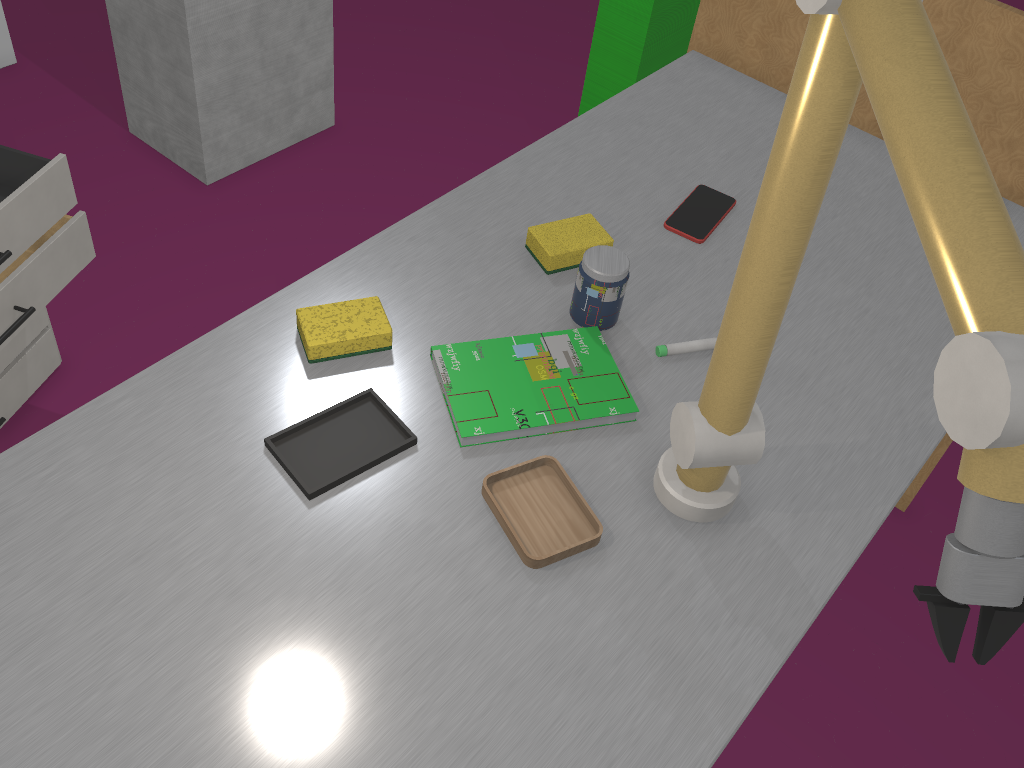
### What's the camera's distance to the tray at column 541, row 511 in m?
1.16 m

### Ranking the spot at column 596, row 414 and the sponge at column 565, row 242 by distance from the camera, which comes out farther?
the sponge at column 565, row 242

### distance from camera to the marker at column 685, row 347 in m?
1.37 m

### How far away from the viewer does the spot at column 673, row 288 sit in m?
1.47 m

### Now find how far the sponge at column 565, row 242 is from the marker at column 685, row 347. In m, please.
0.24 m

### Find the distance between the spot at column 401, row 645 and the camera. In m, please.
1.02 m

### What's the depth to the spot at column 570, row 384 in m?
1.28 m

